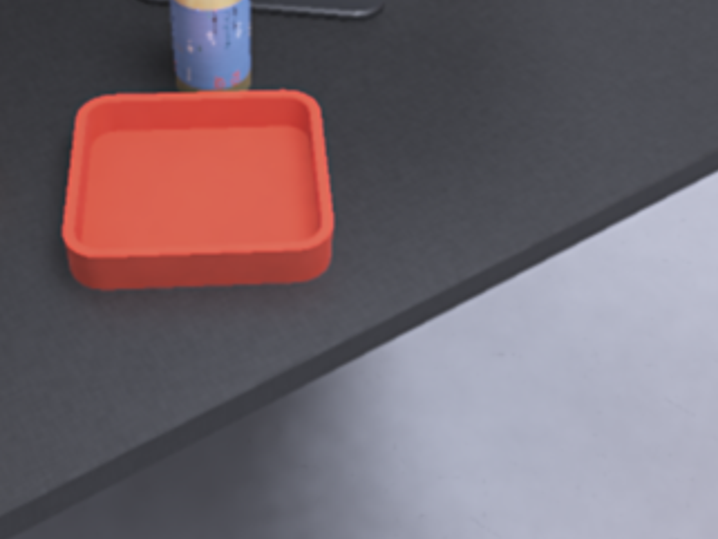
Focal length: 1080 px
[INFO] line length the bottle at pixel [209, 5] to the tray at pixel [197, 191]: 0.13 meters.
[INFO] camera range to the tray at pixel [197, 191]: 0.76 meters.
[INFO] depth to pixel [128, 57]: 0.86 meters.
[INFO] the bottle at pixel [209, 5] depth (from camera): 0.76 meters.
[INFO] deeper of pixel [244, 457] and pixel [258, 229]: Pixel [244, 457].
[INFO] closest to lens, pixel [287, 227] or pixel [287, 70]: Pixel [287, 227].
